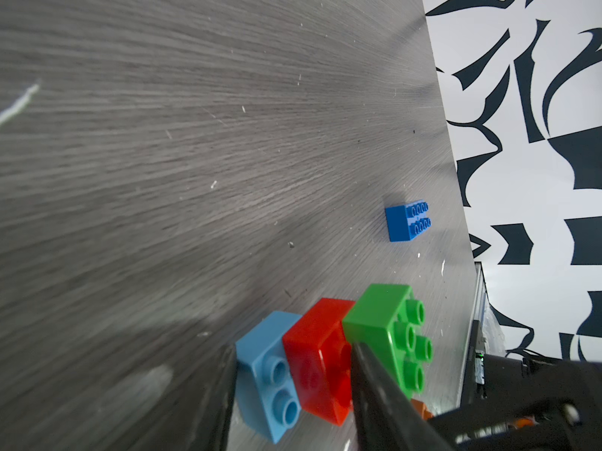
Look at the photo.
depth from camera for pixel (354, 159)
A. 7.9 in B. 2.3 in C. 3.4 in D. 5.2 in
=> A
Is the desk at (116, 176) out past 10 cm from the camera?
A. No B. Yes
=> A
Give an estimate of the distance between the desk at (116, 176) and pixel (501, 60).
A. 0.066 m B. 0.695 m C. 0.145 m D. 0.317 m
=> B
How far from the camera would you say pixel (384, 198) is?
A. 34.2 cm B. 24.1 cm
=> B
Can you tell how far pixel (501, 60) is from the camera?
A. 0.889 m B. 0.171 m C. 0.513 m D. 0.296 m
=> C
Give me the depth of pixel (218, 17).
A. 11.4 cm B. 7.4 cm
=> A
